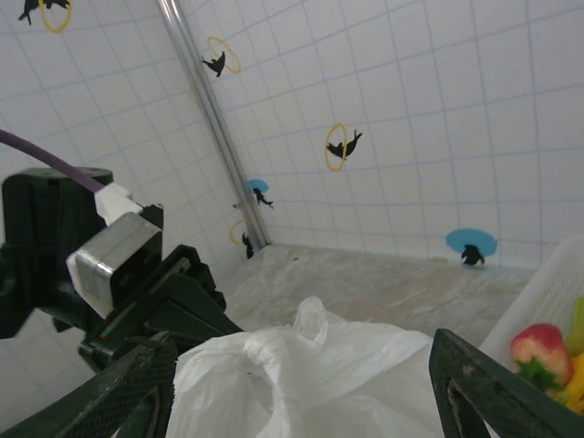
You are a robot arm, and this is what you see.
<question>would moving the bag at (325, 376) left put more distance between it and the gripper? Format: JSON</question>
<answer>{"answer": false}</answer>
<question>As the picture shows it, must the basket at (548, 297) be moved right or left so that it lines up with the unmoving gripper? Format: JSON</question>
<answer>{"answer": "left"}</answer>
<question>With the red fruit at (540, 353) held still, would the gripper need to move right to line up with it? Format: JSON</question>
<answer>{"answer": true}</answer>
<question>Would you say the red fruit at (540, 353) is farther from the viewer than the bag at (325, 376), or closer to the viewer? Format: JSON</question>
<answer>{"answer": "farther"}</answer>
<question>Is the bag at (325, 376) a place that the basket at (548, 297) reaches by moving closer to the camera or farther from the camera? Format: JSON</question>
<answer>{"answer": "closer"}</answer>
